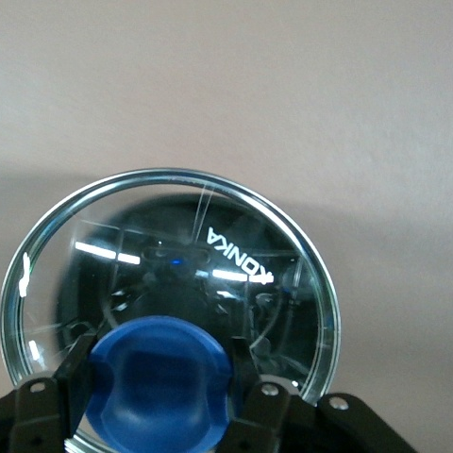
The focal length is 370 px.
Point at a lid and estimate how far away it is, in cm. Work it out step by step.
Location: (184, 244)
Edges: (8, 270), (334, 292)
Apparent size = √((334 − 8)² + (292 − 270)²) = 327 px
True size ≈ 18.4 cm
Distance from the camera = focal length × true size / apparent size = 370 × 18.4 / 327 = 20.8 cm
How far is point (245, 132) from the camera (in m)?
0.28
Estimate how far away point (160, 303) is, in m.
0.23
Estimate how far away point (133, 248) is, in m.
0.23
